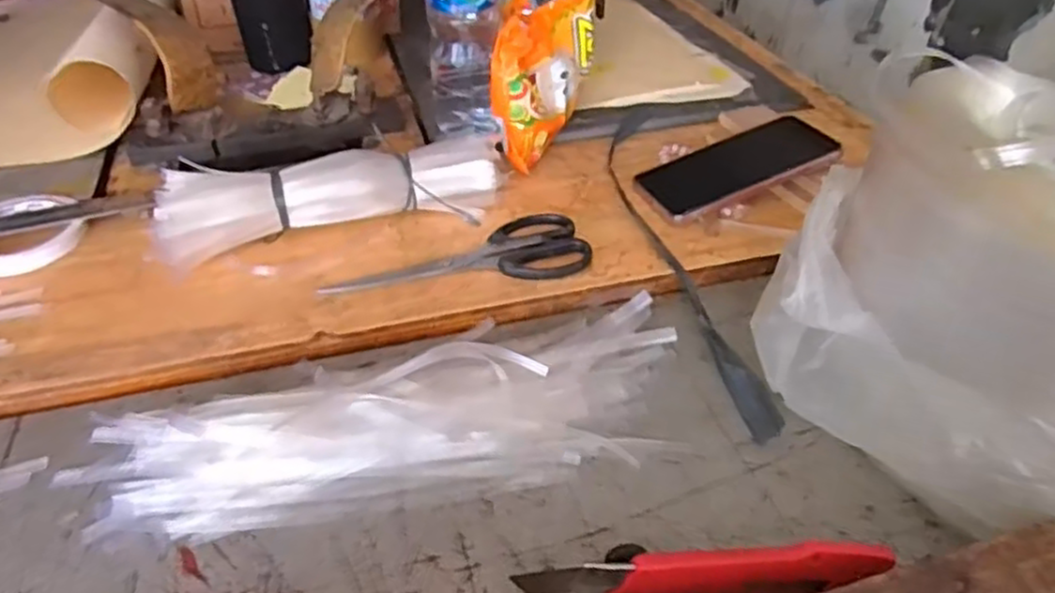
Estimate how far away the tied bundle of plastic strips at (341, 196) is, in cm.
58.1
